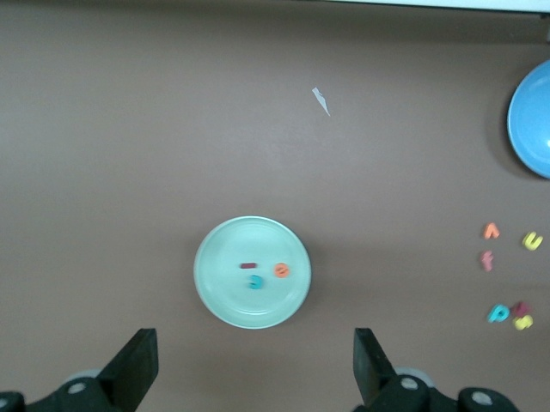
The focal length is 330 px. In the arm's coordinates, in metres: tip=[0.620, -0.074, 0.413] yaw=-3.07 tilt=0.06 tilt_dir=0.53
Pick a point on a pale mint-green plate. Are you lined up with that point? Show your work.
Pale mint-green plate: pixel (249, 302)
Spot straight below the gripper: (284, 218)
Offset right in the picture ~ -0.064 m
Offset up in the picture ~ -0.149 m
Picture right, in the arm's axes = (cos(yaw), sin(yaw)) = (cos(-3.07), sin(-3.07)) = (-0.997, -0.072)
Picture up, in the arm's axes = (-sin(yaw), cos(yaw)) = (0.072, -0.997)
Move = offset right * picture right + offset up * picture up = -0.064 * (-0.997, -0.072) + (-0.149) * (0.072, -0.997) = (0.053, 0.153) m
Target = tip + move = (0.620, -0.074) + (0.053, 0.153) = (0.673, 0.079) m
Distance to move = sqrt(0.053**2 + 0.153**2) = 0.162 m
Lined up (within 0.02 m)? 0.162 >= 0.02, so no
